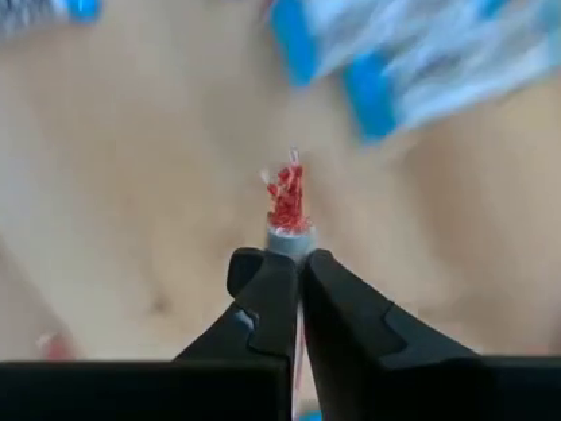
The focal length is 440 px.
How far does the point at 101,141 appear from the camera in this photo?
177mm

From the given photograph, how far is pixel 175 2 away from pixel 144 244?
0.100m

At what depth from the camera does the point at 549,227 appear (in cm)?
20.6

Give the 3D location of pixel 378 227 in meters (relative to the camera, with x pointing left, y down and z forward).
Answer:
(-0.043, 0.007, 0.198)

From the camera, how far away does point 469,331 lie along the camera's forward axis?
21.4cm

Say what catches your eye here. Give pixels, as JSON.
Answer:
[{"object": "pinkish stick", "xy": [289, 208]}]

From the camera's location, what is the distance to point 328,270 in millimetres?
94

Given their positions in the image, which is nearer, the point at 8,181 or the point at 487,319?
the point at 8,181

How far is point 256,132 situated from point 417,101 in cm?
6.6

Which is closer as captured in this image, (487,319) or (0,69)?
(0,69)

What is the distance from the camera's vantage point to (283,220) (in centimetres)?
10.8

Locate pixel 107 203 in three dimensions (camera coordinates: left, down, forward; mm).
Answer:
(73, -3, 183)

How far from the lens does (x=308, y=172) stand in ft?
0.620

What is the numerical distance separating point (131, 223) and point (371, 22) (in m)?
0.127

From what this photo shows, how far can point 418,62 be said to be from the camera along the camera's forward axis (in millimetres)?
173

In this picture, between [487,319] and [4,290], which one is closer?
[4,290]

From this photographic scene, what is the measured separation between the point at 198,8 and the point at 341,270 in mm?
127

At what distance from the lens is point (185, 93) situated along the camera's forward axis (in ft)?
0.578
